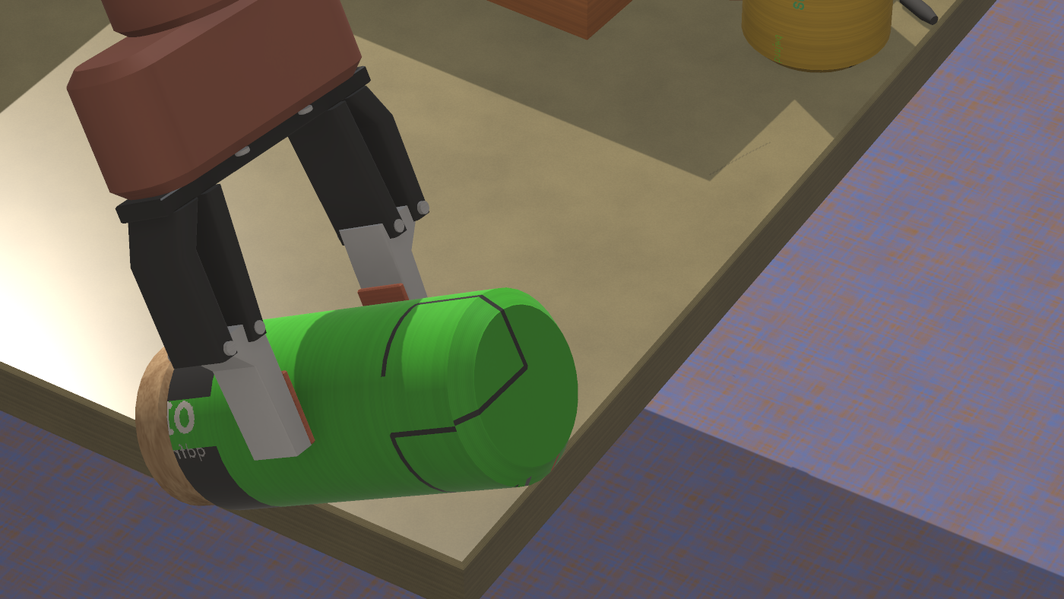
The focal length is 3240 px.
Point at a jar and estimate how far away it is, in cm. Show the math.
Pixel: (378, 406)
Edges: (344, 308), (368, 499)
Apparent span = √((368 - 344)² + (499 - 308)²) = 193 px
True span ≈ 6.3 cm
Distance = focal length · true span / apparent span = 3240 · 6.3 / 193 = 105.8 cm
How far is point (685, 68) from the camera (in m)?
1.536
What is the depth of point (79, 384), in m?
1.369
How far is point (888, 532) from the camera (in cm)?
232.8
